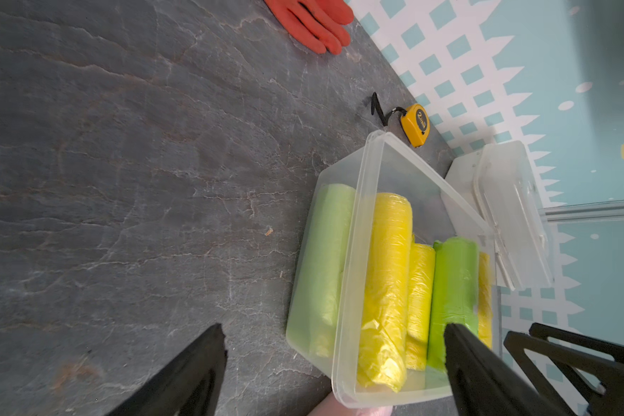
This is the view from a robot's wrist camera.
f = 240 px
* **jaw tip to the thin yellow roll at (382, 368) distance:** 0.09 meters
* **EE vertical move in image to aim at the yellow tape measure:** up
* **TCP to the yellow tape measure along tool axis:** 0.35 meters
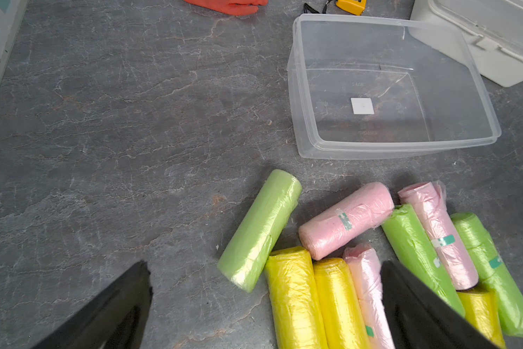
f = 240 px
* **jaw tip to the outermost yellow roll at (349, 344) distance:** 0.26 meters
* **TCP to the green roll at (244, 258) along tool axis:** 0.13 meters
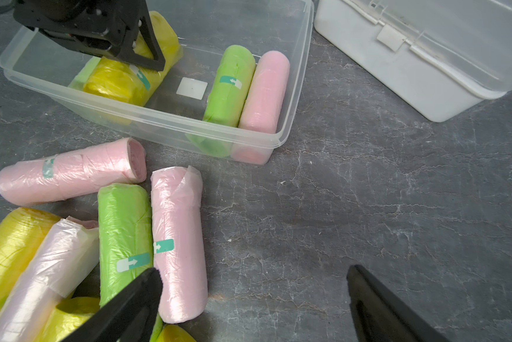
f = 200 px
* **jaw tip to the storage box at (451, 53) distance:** 0.32 meters
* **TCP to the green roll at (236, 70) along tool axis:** 0.22 meters
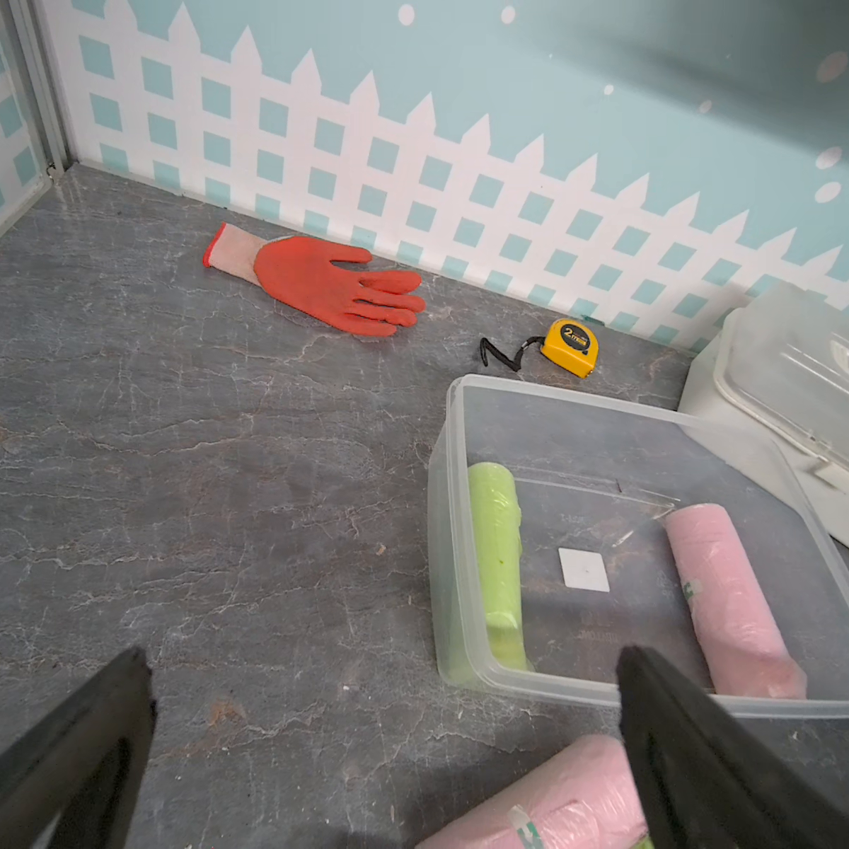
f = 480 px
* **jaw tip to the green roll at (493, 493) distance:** 0.27 meters
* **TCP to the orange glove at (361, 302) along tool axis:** 0.43 meters
